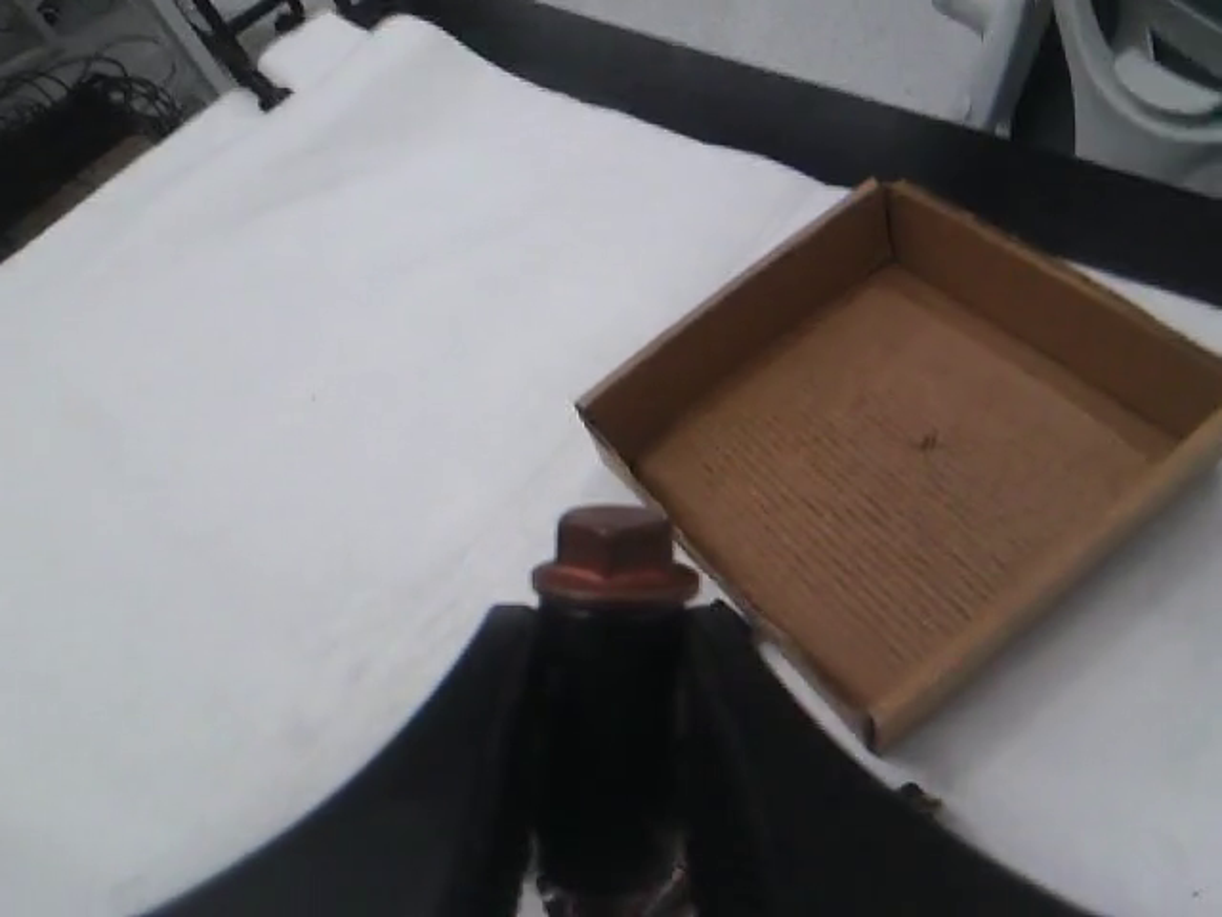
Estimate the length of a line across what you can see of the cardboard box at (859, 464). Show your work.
Real span ≈ 16.2 cm
Edge pixels: (723, 585), (1079, 273)
Span in pixels = √((1079 - 723)² + (585 - 273)²) = 473 px
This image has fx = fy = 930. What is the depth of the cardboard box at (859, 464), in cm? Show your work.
Depth = focal length · real span / span in pixels = 930 · 16.2 / 473 = 31.9 cm
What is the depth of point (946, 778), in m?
0.277
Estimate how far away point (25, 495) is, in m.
0.451
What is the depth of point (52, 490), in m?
0.448
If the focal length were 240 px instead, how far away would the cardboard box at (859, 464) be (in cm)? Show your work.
Depth = focal length · real span / span in pixels = 240 · 16.2 / 473 = 8.2 cm
